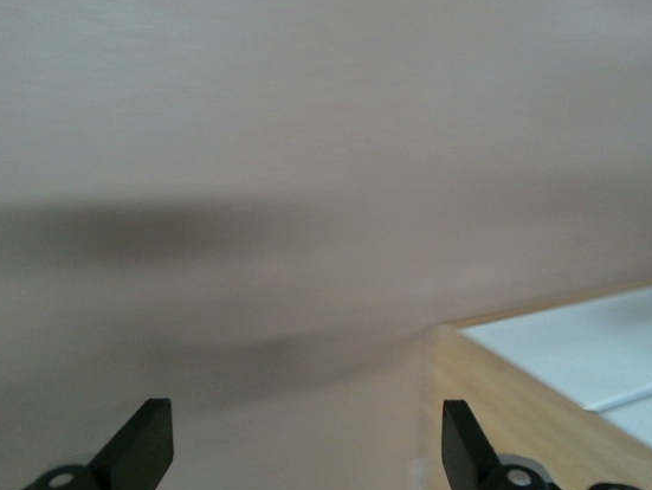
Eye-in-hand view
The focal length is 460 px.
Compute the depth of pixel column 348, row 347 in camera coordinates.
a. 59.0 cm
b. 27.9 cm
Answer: b
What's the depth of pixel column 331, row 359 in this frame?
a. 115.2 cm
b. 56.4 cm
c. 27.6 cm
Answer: c
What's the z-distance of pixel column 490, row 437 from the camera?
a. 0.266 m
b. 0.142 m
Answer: a
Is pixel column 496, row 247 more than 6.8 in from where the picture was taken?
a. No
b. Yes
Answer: b
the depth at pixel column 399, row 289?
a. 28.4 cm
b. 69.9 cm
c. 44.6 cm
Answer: a
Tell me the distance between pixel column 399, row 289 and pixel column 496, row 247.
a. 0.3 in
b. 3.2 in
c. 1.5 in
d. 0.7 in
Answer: b
